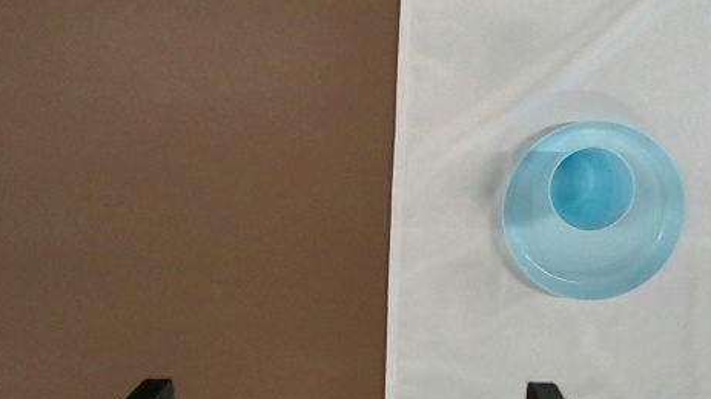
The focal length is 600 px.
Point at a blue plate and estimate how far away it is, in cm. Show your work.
Pixel: (595, 200)
Opposite edges: (504, 210), (684, 210)
Size in the image = 684 - 504 = 180 px
Physical size ≈ 18.5 cm
Distance = focal length * physical size / size in the image = 600 * 18.5 / 180 = 61.7 cm
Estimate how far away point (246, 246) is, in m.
0.627
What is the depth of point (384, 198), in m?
0.619
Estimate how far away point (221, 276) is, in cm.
63.2
